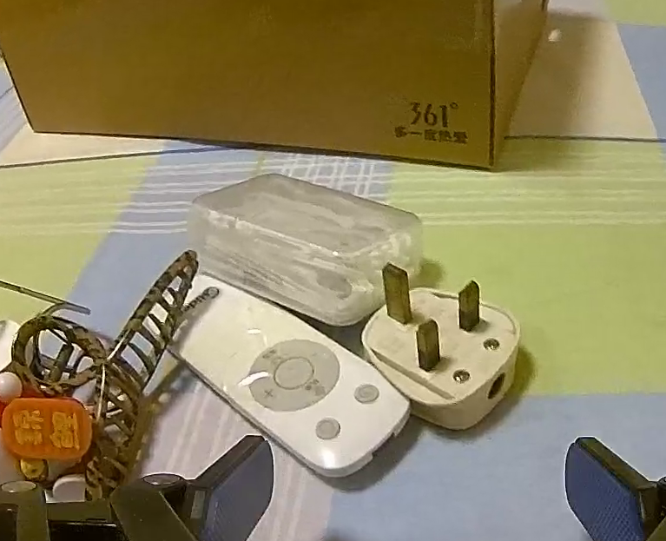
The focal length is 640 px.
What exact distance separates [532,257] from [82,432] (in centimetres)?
19.1

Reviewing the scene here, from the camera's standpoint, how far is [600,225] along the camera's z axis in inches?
10.91

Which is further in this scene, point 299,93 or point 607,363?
point 299,93

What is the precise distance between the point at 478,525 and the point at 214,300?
5.24 inches

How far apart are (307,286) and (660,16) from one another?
0.407 metres

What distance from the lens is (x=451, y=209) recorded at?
0.300m

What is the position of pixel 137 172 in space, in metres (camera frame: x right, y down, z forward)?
(-0.117, -0.058, 0.373)

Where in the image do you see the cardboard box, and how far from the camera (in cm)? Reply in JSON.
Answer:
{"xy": [266, 23], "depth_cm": 30.6}

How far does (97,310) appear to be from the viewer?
11.28 inches

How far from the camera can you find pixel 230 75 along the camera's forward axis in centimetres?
33.7

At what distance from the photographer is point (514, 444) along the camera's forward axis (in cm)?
20.2

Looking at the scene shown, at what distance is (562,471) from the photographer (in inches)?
7.51

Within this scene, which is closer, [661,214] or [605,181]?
[661,214]

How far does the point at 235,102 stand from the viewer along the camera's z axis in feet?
1.149

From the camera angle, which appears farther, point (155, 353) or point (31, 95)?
point (31, 95)

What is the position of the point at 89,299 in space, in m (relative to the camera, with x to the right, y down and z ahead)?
(-0.117, 0.013, 0.294)

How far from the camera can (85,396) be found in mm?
226

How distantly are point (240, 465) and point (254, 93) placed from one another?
10.25 inches
